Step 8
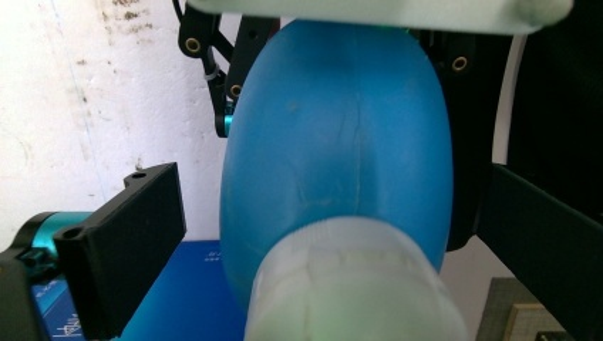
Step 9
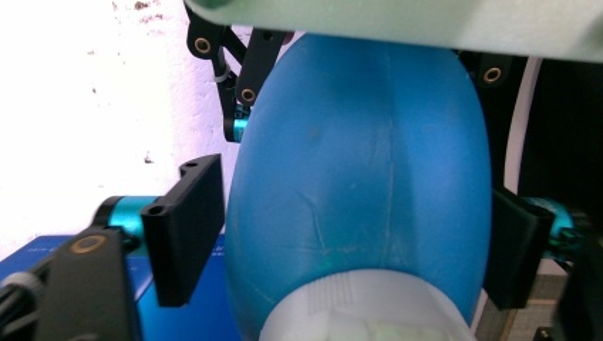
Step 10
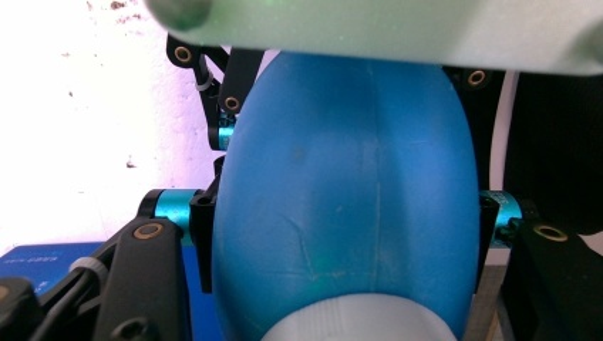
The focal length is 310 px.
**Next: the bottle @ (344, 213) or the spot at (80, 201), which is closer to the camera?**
It's the bottle @ (344, 213).

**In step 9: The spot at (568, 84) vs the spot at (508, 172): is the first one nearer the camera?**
yes

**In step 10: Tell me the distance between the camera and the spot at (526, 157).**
Maybe 32.9 cm.

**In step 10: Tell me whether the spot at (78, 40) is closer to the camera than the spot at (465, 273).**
no

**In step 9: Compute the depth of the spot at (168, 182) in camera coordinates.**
That's 30.3 cm.

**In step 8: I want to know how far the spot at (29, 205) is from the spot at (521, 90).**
About 50.7 cm.

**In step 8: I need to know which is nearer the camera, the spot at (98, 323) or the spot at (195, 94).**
Should be the spot at (98, 323).

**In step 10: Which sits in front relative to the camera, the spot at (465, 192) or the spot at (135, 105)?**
It's the spot at (465, 192).

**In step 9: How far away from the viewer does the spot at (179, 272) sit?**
The spot at (179, 272) sits about 7.0 cm away.

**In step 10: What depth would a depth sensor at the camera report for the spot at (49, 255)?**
Estimated at 29.2 cm.

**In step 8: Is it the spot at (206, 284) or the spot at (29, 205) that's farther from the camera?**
The spot at (29, 205), it's more distant.

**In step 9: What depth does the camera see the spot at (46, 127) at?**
Close to 28.2 cm.

